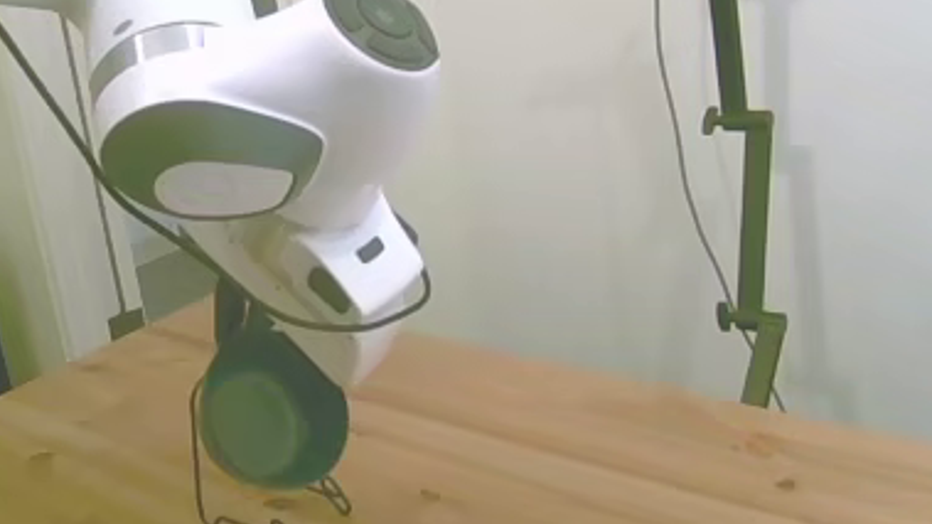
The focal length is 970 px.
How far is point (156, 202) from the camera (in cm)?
48.8
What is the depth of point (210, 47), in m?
0.474
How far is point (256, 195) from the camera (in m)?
0.497
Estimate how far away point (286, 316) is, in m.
0.643
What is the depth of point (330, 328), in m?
0.619
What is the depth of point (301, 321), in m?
0.635
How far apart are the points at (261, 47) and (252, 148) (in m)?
0.050
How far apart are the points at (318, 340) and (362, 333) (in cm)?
5.3
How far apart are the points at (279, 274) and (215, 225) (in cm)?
5.7
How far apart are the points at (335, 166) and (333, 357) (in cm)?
16.6
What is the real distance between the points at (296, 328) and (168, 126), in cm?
22.6
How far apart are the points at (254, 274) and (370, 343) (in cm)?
9.9
